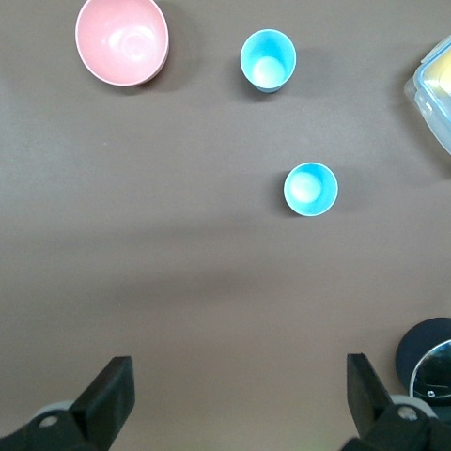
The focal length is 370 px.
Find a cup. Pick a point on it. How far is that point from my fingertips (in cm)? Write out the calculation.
Where the fingertips would meet: at (241, 359), depth ≈ 16.4 cm
Cup: at (268, 54), depth ≈ 55.8 cm
Forward = object depth - fingertip depth = 55.8 - 16.4 = 39.4 cm
Right of the fingertips ≈ 1.5 cm
Down from the fingertips ≈ -32.7 cm
Distance = √(forward² + right² + down²) = √(39.4² + 1.5² + (-32.7)²) = 51.2 cm
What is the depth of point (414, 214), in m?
0.607
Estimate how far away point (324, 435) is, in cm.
67.4
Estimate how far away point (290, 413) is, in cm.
66.8
